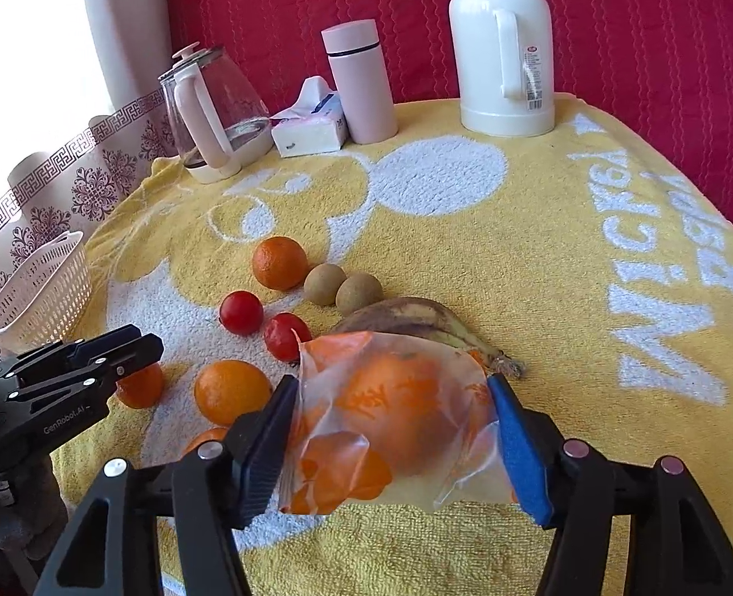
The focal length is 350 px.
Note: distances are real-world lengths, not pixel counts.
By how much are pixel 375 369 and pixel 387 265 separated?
0.468ft

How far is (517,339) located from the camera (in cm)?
17.6

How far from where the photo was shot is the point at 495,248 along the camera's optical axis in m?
0.229

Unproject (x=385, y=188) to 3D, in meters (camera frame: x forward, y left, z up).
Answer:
(0.308, -0.017, 0.099)

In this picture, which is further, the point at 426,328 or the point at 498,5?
the point at 498,5

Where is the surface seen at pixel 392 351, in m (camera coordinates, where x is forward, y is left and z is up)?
(0.113, -0.008, -0.017)

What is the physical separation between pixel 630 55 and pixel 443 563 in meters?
0.942

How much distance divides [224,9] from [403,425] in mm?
1068

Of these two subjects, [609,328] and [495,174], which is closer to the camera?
[609,328]

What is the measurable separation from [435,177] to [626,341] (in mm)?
217

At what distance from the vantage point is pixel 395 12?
1.966 ft

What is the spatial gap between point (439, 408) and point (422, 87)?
79.2cm

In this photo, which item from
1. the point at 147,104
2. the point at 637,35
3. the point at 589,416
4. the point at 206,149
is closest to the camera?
the point at 589,416

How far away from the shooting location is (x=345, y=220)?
0.962ft

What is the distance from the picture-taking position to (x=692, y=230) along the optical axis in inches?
7.27

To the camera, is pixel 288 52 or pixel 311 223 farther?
pixel 288 52

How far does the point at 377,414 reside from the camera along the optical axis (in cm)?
9.5

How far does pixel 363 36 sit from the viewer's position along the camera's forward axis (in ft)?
1.014

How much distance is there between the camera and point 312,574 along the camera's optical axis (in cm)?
11.3

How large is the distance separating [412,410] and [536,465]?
4.0 centimetres

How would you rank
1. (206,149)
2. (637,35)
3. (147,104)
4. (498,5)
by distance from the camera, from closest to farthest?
1. (498,5)
2. (206,149)
3. (637,35)
4. (147,104)

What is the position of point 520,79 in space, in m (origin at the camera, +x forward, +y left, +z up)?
(0.278, -0.152, 0.221)

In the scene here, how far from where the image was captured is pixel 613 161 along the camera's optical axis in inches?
10.78
